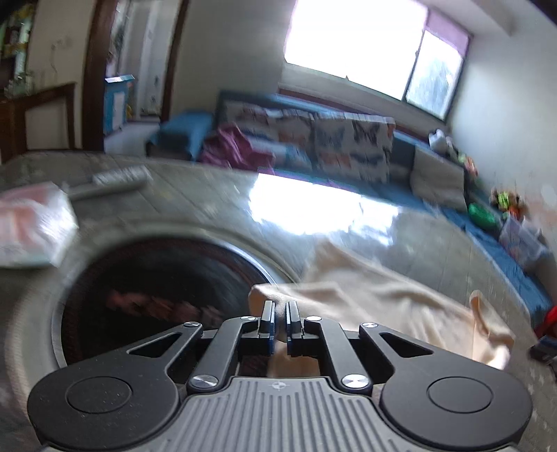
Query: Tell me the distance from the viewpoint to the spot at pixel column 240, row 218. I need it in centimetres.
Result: 36.3
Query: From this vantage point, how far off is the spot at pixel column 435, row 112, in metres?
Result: 2.383
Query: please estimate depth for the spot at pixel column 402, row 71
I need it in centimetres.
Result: 211.5
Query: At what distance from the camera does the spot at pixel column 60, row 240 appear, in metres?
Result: 0.213
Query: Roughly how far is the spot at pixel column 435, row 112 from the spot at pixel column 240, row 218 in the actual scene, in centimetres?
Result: 320.1
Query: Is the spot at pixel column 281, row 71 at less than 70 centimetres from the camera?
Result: nope
